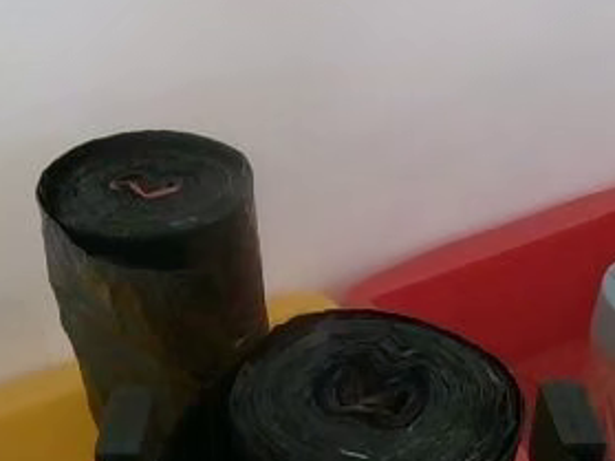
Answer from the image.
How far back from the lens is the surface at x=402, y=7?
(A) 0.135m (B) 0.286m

B

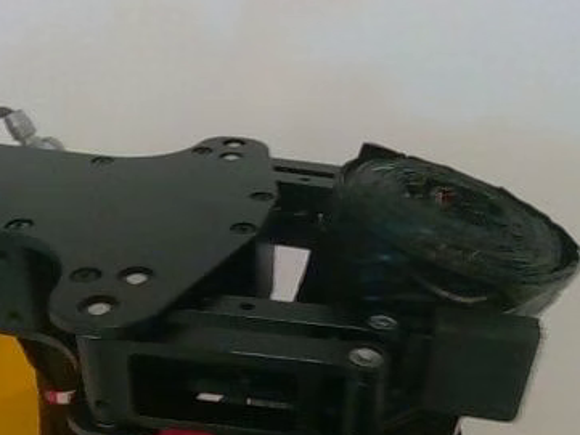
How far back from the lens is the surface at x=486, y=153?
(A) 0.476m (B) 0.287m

B

